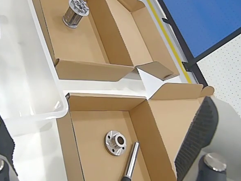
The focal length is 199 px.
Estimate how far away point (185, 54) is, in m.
2.365
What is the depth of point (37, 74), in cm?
36.6
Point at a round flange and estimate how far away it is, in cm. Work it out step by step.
Position in the image: (115, 144)
Edge pixels: (115, 130), (115, 155)
Span in the image = 155 - 130 = 25 px
True span ~ 5.1 cm
Depth = focal length * true span / span in the image = 199 * 5.1 / 25 = 40.6 cm
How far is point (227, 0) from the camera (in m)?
2.007
